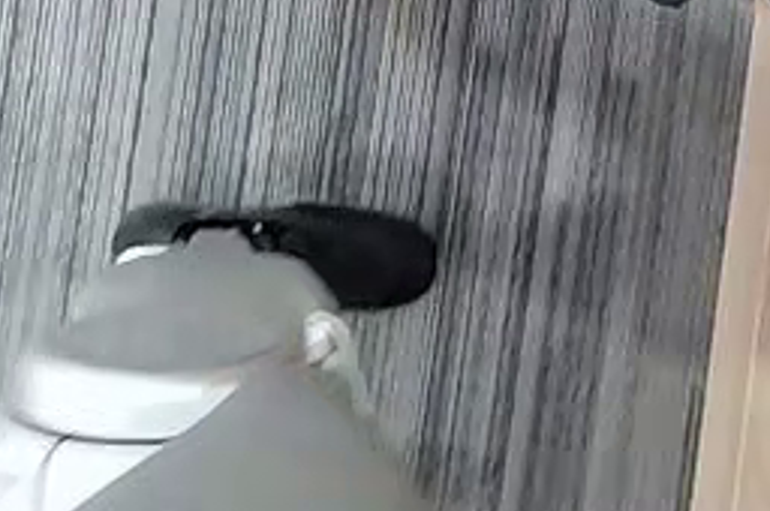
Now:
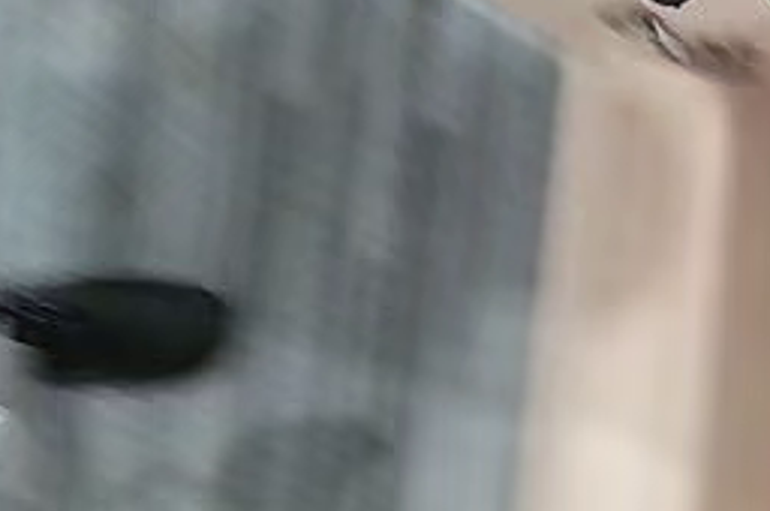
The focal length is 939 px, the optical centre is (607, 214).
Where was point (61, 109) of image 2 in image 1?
[296, 55]
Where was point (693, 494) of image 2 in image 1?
out of view
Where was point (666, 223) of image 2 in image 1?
out of view
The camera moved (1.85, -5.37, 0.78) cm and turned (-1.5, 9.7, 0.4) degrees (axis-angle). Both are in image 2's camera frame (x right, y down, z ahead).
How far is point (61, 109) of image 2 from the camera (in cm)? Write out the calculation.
In image 1: (296, 55)
Lens distortion: small
With the camera's turn undone = (296, 55) rotated by (1.5, -9.7, -0.4) degrees = (104, 19)
Parallax in y = 19 − 109 = -90 px
Pixels from centre = 19 − 214 = -195 px
Depth = (focal length × move down − pixels from centre × move ahead) ÷ parallax = (939 × (-5.37) − (-195) × 0.78) ÷ (-90) = (-5042.43 − (-152.1)) ÷ (-90) = -4890.33 ÷ (-90) = 54.3 cm
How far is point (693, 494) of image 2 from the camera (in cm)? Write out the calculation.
In image 1: out of view, so can't triangulate
Depth by eye ≈ 66.7 cm
